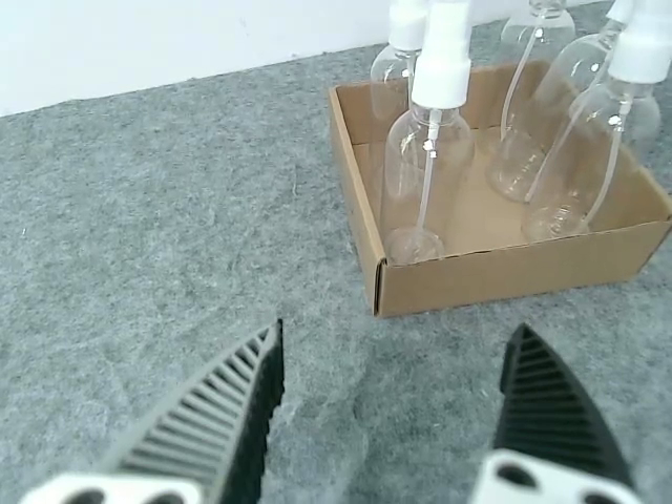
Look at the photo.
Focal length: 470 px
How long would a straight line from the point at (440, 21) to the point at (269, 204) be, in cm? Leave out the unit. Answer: 15.5
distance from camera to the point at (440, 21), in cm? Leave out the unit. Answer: 18.3
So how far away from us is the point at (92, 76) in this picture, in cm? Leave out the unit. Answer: 41.3
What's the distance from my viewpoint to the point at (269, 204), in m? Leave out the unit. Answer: 0.301
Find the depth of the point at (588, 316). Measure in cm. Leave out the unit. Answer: 23.5
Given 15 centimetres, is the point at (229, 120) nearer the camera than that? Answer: nope
